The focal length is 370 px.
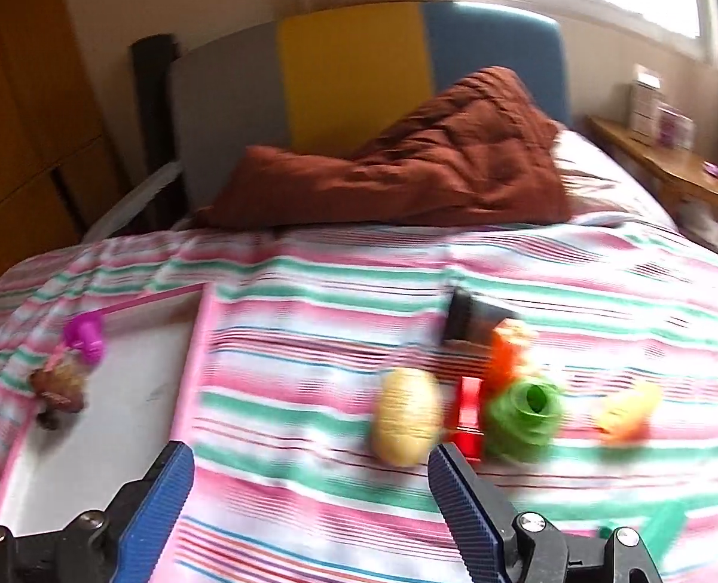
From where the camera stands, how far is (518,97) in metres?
0.518

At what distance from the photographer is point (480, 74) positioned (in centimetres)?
57.8

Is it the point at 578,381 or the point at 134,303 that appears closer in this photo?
the point at 578,381

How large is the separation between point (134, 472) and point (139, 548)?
0.214m

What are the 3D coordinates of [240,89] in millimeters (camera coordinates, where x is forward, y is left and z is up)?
(888, 307, 582)

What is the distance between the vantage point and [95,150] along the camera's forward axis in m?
1.147

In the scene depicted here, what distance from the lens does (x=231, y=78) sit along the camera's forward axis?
879 millimetres

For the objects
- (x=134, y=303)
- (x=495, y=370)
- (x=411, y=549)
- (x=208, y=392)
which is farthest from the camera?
(x=134, y=303)

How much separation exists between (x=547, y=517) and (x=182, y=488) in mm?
217

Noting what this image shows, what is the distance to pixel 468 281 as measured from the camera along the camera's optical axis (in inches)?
14.20

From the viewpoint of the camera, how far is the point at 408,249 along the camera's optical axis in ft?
1.353

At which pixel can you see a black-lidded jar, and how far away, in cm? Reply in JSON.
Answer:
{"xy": [471, 319], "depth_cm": 27.4}

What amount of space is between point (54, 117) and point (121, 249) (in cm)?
100.2

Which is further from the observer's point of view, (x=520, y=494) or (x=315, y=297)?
(x=315, y=297)

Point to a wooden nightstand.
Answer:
(684, 179)

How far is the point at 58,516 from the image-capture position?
178 millimetres

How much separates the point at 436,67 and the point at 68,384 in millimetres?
966

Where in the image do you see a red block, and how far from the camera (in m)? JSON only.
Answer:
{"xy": [469, 418], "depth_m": 0.225}

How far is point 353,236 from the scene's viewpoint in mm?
445

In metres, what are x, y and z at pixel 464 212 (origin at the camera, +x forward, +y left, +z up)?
(0.432, -0.129, 0.098)
